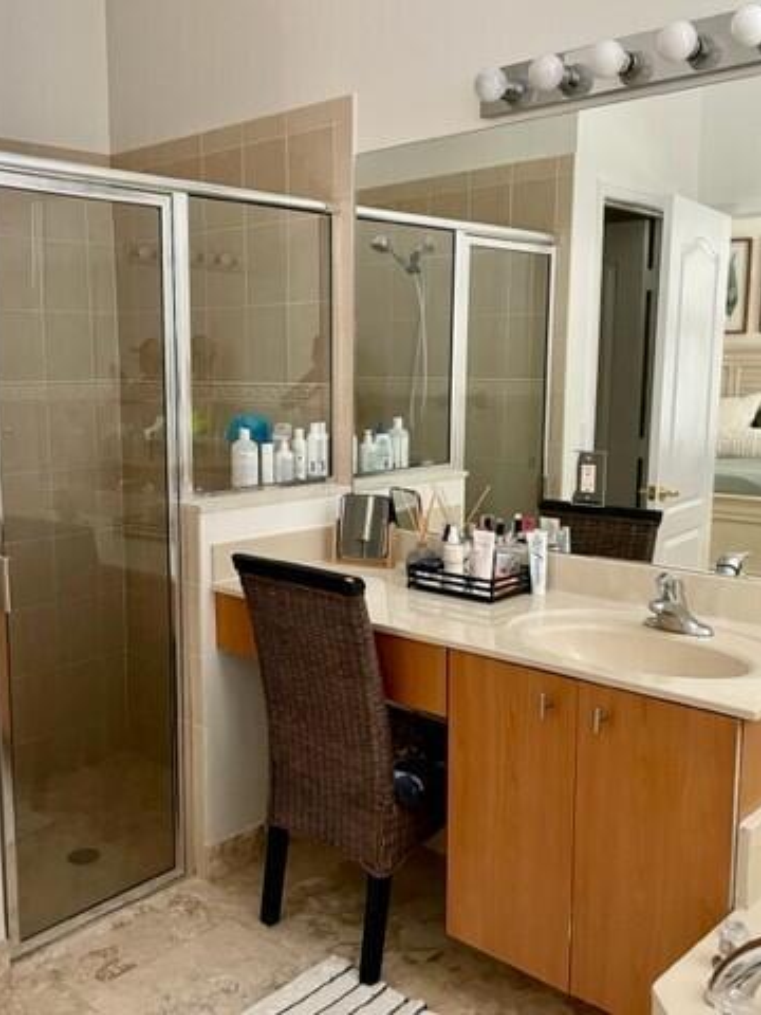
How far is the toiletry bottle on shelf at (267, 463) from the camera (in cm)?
288.3
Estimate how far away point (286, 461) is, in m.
2.92
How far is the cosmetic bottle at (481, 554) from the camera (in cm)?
249.2
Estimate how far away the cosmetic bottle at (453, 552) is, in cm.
255.1
